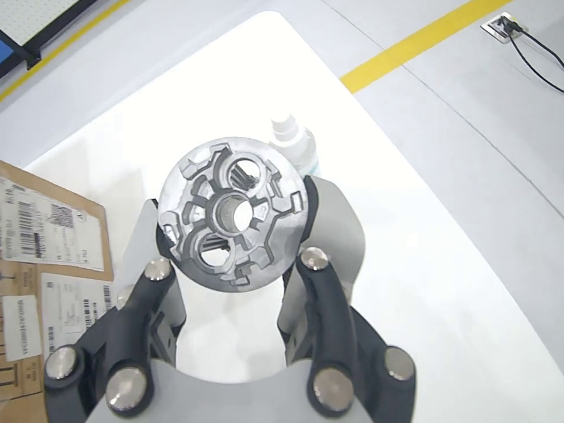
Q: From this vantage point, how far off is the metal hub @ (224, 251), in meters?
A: The z-distance from the camera to the metal hub @ (224, 251) is 0.095 m.
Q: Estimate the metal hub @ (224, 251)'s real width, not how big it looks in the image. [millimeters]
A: The metal hub @ (224, 251) measures 54 mm across.
